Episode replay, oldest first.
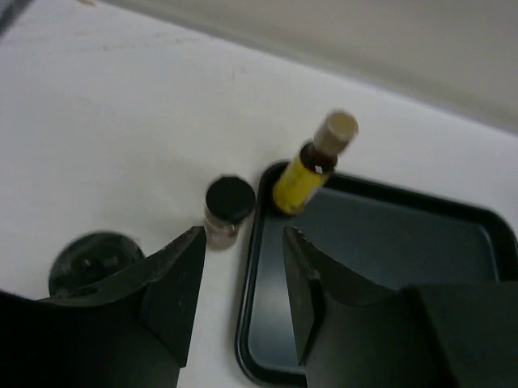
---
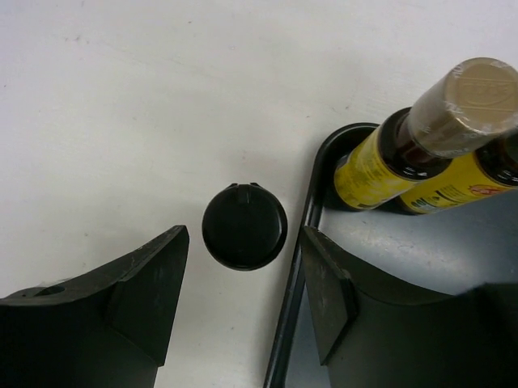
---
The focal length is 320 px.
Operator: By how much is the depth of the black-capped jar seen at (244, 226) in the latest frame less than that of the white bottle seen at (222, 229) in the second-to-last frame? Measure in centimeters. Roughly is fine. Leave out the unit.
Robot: 13
